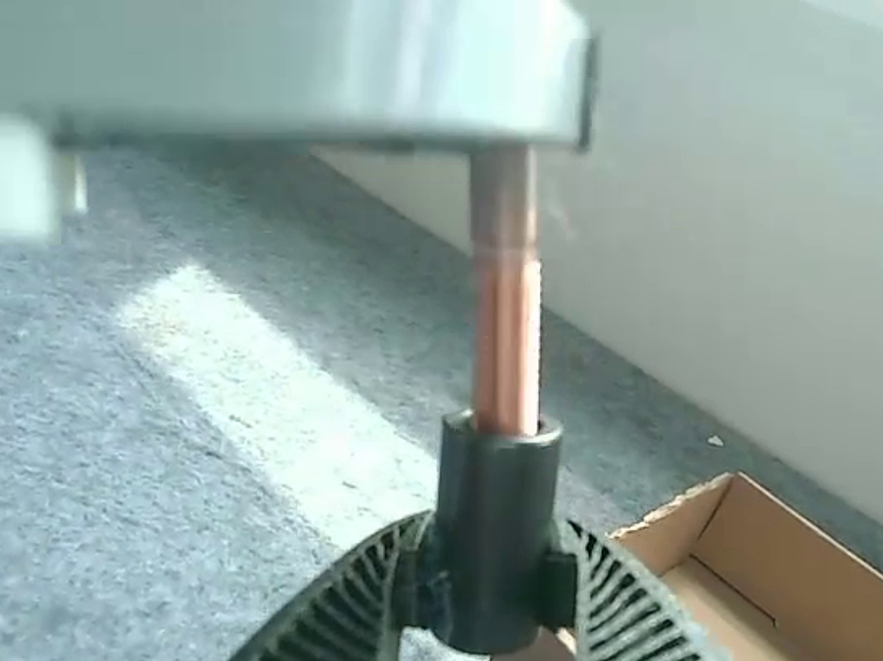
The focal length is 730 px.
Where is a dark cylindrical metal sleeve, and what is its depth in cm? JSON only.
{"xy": [498, 480], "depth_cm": 10.8}
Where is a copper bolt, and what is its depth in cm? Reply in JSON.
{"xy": [505, 254], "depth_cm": 10.4}
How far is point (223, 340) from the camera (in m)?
0.389
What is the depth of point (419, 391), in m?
0.408
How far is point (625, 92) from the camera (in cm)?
49.1
